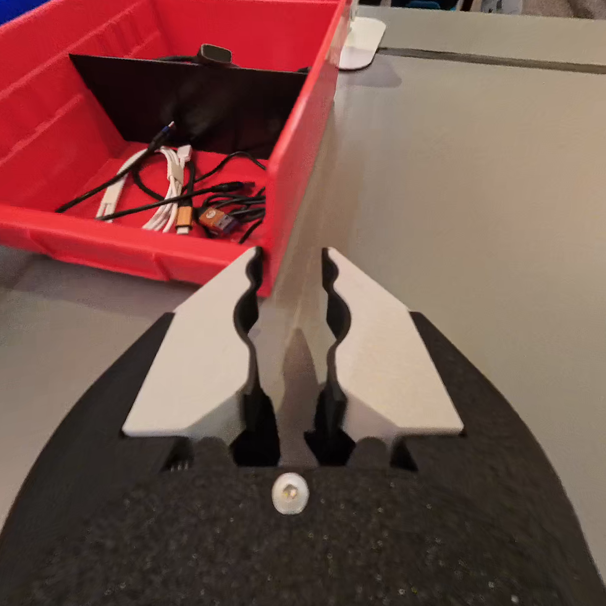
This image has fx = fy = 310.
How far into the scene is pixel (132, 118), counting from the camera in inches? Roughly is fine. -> Approx. 10 inches.
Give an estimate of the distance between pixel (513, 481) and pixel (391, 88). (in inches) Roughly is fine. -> Approx. 16 inches.
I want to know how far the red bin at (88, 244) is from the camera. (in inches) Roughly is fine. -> Approx. 6 inches.
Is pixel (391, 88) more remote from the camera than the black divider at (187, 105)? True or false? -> True.
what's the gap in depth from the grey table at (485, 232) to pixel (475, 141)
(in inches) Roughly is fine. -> Approx. 2 inches.
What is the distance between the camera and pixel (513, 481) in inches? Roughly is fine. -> Approx. 2 inches.
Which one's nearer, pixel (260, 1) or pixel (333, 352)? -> Pixel (333, 352).
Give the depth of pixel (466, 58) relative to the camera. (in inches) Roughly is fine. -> Approx. 15 inches.
